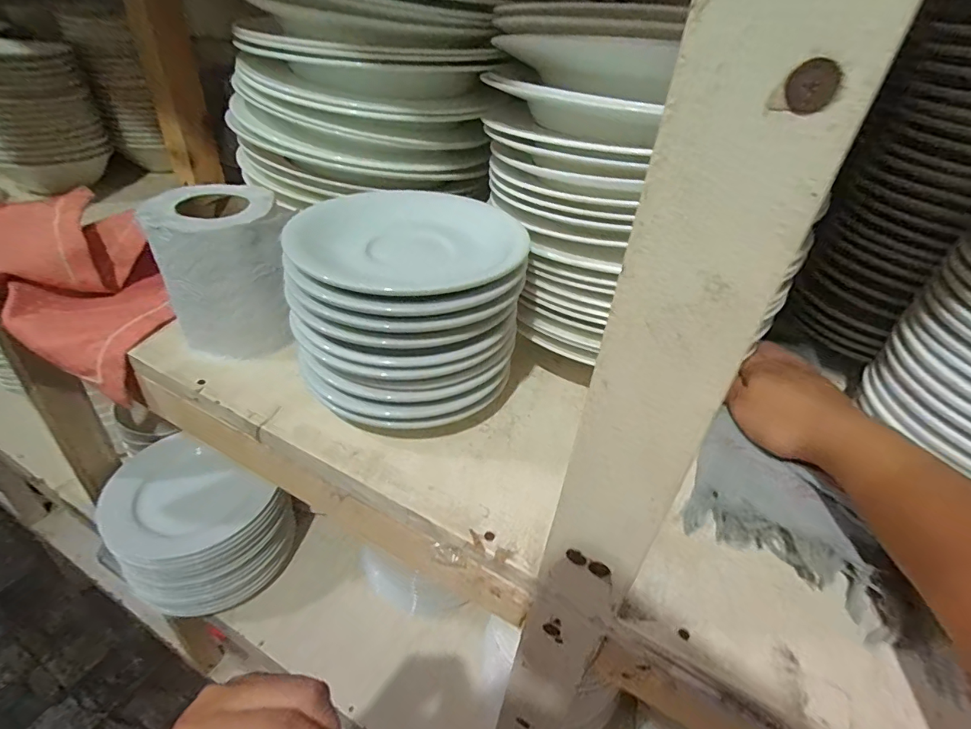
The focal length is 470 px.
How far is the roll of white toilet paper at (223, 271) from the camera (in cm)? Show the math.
Endpoints: (215, 184), (215, 356)
Physical size ≈ 12.4 cm
Apparent size = 356 - 184 = 172 px
Depth = focal length * physical size / apparent size = 470 * 12.4 / 172 = 33.9 cm
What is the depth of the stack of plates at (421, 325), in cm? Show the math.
Endpoints: (282, 275), (525, 275)
Physical size ≈ 15.8 cm
Apparent size = 525 - 282 = 243 px
Depth = focal length * physical size / apparent size = 470 * 15.8 / 243 = 30.6 cm
